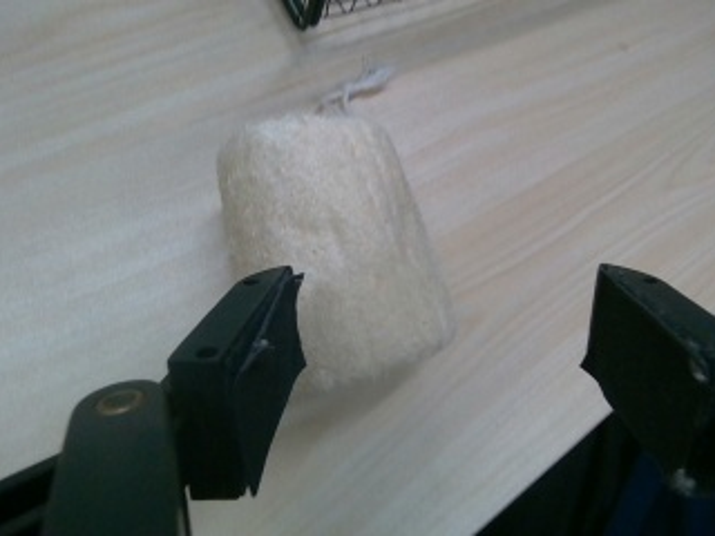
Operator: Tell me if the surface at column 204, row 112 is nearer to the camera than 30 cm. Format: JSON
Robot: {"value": true}
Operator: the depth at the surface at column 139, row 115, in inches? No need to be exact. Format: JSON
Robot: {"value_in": 7}
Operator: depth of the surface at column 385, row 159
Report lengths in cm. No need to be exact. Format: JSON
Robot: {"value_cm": 14}
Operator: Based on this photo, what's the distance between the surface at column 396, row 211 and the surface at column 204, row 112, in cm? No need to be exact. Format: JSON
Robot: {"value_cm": 9}
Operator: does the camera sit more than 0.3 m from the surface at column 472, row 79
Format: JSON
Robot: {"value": false}
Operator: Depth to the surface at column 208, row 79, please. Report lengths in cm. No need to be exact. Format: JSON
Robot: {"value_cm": 19}
